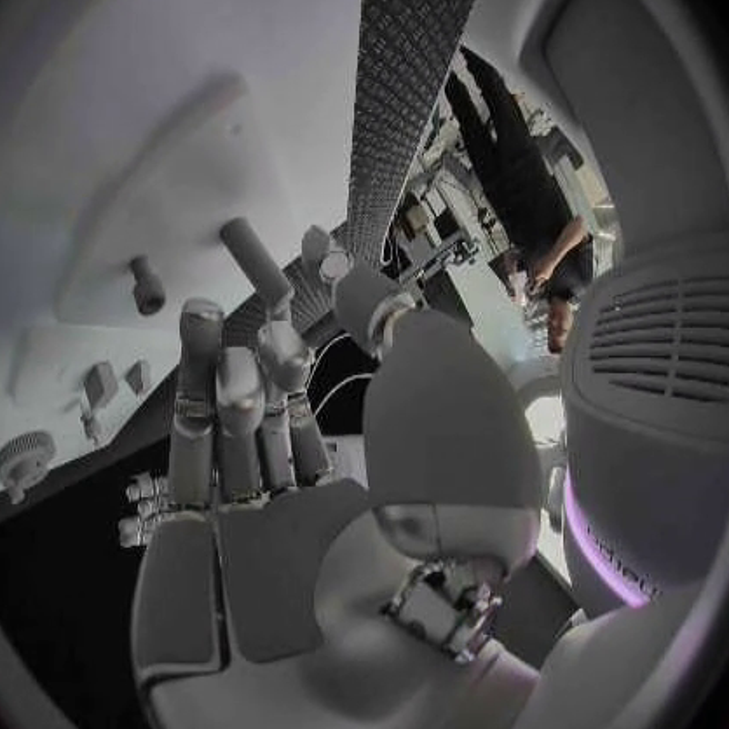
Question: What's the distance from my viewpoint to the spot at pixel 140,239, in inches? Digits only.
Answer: 2.3

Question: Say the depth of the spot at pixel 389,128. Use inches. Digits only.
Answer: 5.2

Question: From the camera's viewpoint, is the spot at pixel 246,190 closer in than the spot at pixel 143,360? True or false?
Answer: true

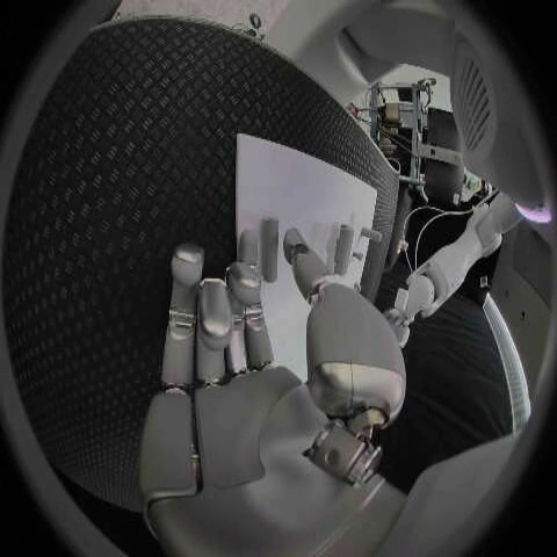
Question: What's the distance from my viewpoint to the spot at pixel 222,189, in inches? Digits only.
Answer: 4.6

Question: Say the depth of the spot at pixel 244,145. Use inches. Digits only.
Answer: 4.4

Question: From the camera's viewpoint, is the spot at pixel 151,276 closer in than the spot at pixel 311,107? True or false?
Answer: true

